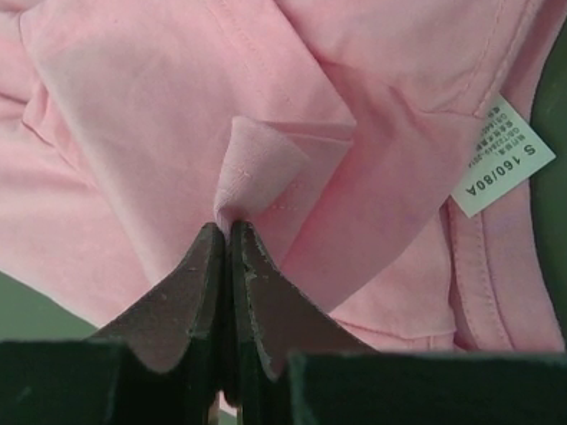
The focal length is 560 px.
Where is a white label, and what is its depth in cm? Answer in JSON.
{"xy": [510, 154], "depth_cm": 16.6}
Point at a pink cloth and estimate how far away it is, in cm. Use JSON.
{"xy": [69, 59], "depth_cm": 24.9}
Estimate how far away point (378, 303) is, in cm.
18.7
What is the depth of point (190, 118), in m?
0.218
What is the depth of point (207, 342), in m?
0.075
